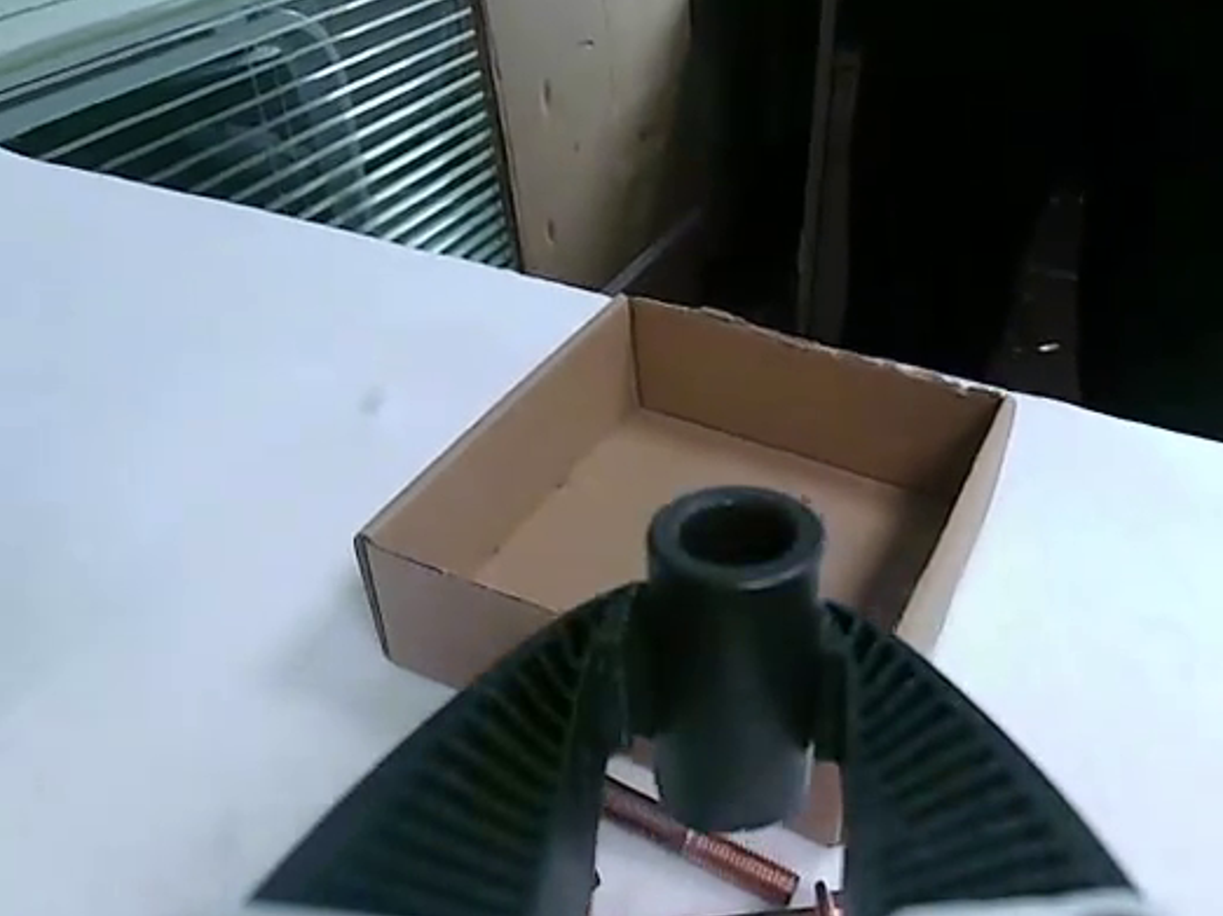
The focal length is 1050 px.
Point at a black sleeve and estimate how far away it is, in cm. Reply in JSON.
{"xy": [734, 661], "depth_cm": 12.4}
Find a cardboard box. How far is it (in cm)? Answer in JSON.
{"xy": [600, 490], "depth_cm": 38.8}
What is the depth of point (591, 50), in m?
1.274
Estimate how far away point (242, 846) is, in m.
0.275
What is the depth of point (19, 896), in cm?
26.1
